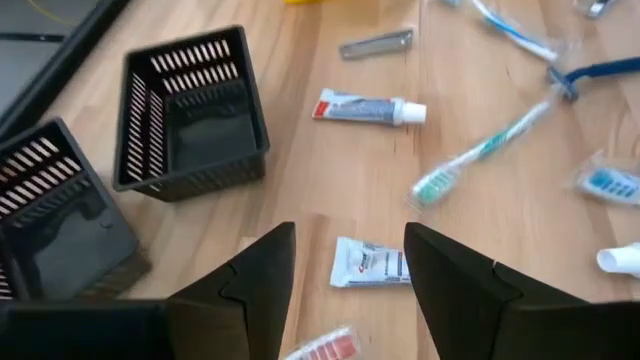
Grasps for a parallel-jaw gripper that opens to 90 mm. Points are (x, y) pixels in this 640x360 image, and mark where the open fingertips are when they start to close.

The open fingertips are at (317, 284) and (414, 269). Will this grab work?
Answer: Yes

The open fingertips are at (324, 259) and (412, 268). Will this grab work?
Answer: Yes

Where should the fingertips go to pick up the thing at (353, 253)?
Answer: [[306, 258], [432, 277]]

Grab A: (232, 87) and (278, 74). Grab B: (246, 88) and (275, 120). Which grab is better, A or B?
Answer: A

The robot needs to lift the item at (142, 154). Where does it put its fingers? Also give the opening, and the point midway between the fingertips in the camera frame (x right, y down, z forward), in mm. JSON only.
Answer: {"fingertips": [[237, 98], [280, 93]], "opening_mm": 39, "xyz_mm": [-57, -78, 290]}

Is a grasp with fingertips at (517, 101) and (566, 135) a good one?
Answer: No

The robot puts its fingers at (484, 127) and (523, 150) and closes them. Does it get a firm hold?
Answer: Yes

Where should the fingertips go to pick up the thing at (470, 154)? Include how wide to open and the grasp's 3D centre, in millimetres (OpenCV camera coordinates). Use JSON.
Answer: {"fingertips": [[471, 138], [501, 162]], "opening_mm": 32, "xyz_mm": [138, -28, 274]}

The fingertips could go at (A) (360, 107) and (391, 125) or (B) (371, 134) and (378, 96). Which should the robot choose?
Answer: B

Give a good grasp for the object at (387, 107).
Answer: [[366, 131], [374, 95]]

